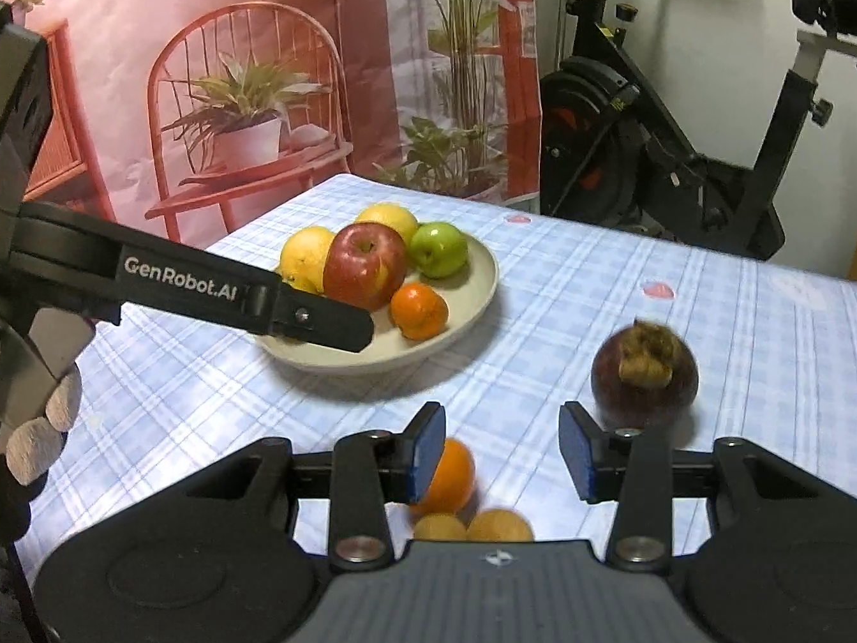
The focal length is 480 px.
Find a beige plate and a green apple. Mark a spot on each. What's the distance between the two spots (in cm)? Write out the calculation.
Beige plate: at (468, 293), depth ≈ 36.8 cm
Green apple: at (436, 247), depth ≈ 36.2 cm
Difference across the image ≈ 4.3 cm
Depth difference = 36.8 − 36.2 = 0.6 cm
Straight-line distance = √(difference across the image² + depth difference²) = √(4.3² + 0.6²) = 4.3 cm
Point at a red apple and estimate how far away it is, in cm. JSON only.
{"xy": [365, 267], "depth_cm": 31.4}
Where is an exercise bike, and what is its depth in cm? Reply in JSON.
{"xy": [620, 163], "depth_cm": 113.0}
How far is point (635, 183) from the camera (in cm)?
114.0
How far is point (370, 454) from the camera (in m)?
0.088
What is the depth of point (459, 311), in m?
0.346
